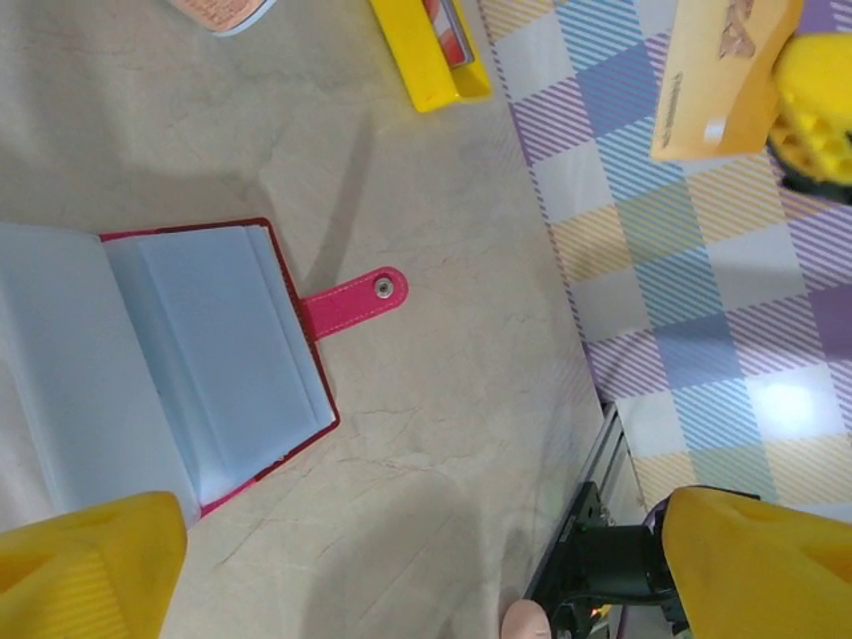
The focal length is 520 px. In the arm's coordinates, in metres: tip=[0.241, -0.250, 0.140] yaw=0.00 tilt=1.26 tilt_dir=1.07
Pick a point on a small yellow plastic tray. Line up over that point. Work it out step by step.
Small yellow plastic tray: at (435, 85)
Going straight down, the gripper lands at: (73, 560)
Offset right in the image ≈ 0.139 m
Offset up in the image ≈ 0.344 m
Image right, in the arm's axes = (cos(yaw), sin(yaw)) = (cos(0.00), sin(0.00)) = (1.000, 0.000)
Image up, in the arm's axes = (-sin(yaw), cos(yaw)) = (0.000, 1.000)
Move = offset right × image right + offset up × image up = 0.139 × (1.000, 0.000) + 0.344 × (0.000, 1.000) = (0.139, 0.344) m
Goal = tip + move = (0.241, -0.250) + (0.139, 0.344) = (0.380, 0.094) m
Length of the move = √(0.139² + 0.344²) = 0.371 m
Lined up before moving (within 0.02 m)? 0.371 ≥ 0.02, so no
